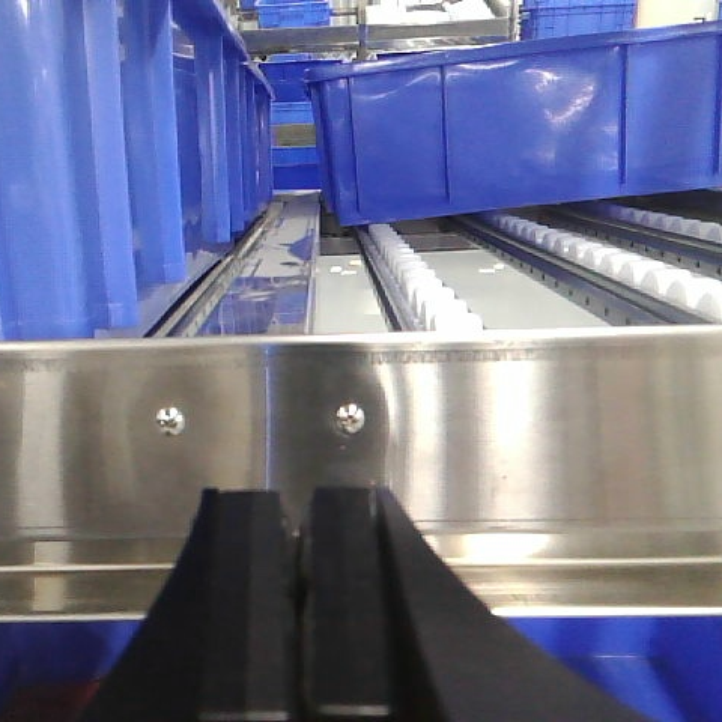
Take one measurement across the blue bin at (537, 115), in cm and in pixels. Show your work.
True span ≈ 16.6 cm
Edge pixels: (529, 41), (547, 202)
Apparent span = √((547 - 529)² + (202 - 41)²) = 162 px
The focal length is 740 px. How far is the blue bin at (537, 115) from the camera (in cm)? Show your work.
Depth = focal length × true span / apparent span = 740 × 16.6 / 162 = 75.8 cm
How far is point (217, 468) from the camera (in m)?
0.236
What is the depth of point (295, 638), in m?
0.079
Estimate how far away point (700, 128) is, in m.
0.780
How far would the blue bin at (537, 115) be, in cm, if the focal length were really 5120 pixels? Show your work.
Depth = focal length × true span / apparent span = 5120 × 16.6 / 162 = 524.6 cm
